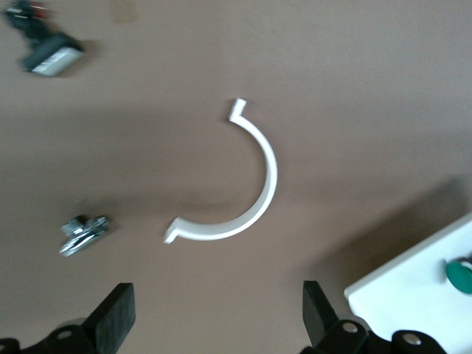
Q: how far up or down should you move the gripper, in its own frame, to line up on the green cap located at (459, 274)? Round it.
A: 7 centimetres down.
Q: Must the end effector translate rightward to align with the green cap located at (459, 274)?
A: Yes.
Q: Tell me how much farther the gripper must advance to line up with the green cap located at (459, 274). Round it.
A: 18 centimetres.
